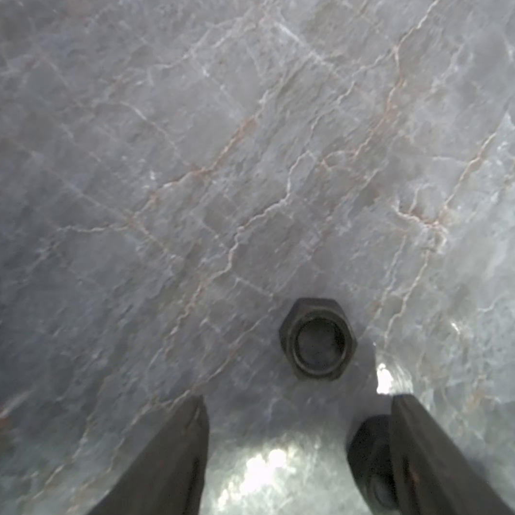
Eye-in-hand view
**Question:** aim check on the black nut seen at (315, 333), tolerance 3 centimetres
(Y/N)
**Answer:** Y

